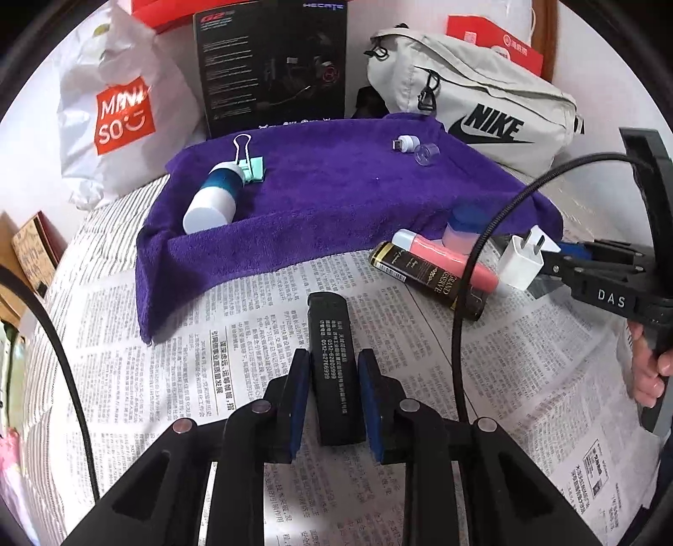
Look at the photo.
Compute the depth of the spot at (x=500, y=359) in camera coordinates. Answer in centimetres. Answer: The camera is 12.3 centimetres from the spot at (x=500, y=359).
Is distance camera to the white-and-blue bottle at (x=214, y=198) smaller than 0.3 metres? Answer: Yes
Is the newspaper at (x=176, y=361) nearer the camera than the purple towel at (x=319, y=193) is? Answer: Yes
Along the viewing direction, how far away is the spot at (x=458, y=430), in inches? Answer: Somewhere near 2.6 inches.
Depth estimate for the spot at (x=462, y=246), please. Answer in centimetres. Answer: Estimated at 16.7 centimetres.
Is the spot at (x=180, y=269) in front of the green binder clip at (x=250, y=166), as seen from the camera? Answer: Yes
